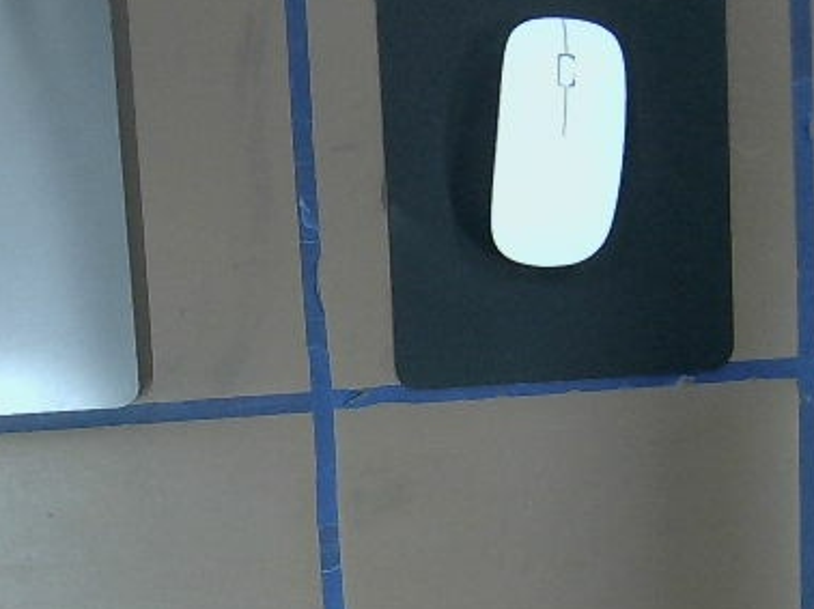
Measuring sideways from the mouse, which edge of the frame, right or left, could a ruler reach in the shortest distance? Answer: right
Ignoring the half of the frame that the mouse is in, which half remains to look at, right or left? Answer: left
